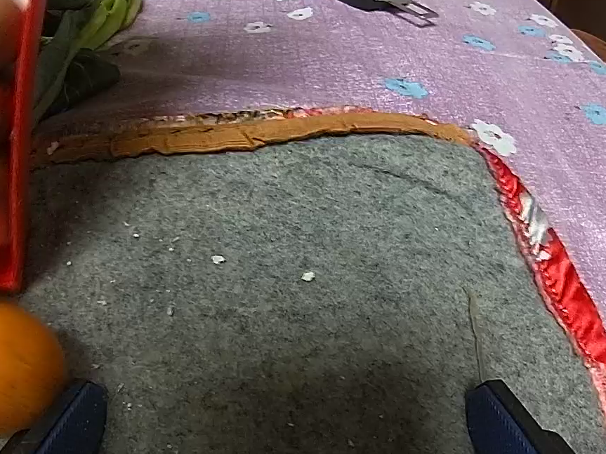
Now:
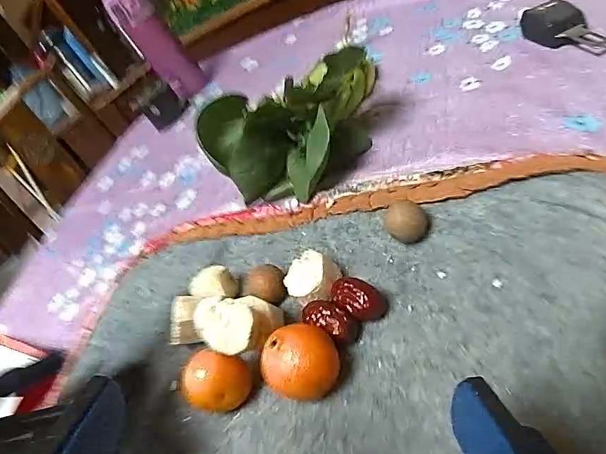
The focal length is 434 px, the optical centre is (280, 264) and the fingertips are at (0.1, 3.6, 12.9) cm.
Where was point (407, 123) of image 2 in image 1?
[171, 59]
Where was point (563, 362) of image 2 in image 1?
[423, 393]
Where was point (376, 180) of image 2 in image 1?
[122, 120]
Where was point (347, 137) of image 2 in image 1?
[89, 70]
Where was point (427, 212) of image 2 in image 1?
[194, 166]
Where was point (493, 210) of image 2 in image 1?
[294, 171]
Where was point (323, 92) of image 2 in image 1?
[74, 0]
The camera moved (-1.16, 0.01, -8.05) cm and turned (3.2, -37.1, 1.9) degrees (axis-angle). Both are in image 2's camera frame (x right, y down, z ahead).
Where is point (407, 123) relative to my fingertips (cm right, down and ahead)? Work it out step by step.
Same point in image 1: (171, 59)
Lens distortion: too large to triangulate
Estimated depth ≈ 31.3 cm
Right of the camera ≈ 9.9 cm
Down from the camera ≈ -11.0 cm
Offset = (right, down, depth) - fingertips = (9.9, -11.0, 31.3) - (0.1, 3.6, 12.9) = (9.8, -14.6, 18.4) cm
Would the fingertips close on that exact spot? no
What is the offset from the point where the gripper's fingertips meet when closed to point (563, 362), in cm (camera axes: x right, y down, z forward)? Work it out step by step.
Same point in image 1: (423, 393)
Lens distortion: too large to triangulate
Estimated depth ≈ 14.5 cm
Right of the camera ≈ 11.4 cm
Down from the camera ≈ 3.9 cm
Offset = (right, down, depth) - fingertips = (11.4, 3.9, 14.5) - (0.1, 3.6, 12.9) = (11.3, 0.3, 1.6) cm
Would the fingertips close on that exact spot? no
